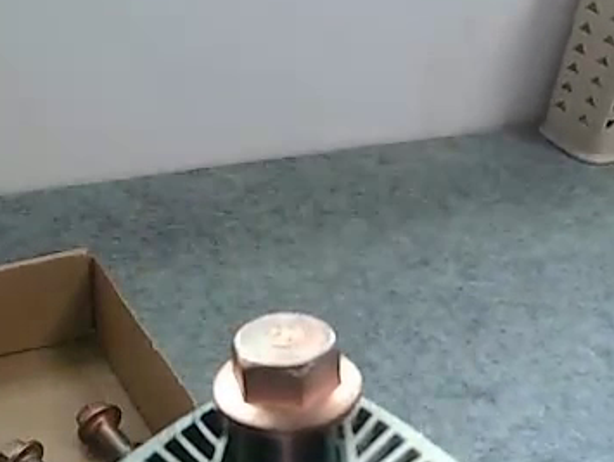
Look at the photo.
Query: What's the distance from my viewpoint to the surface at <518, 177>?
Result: 24.1 inches
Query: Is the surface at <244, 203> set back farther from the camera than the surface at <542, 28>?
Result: no
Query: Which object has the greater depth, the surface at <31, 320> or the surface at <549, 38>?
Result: the surface at <549, 38>
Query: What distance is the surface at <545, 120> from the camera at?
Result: 28.1 inches
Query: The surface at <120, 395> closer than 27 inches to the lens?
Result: yes
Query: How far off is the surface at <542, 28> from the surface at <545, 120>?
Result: 3.5 inches
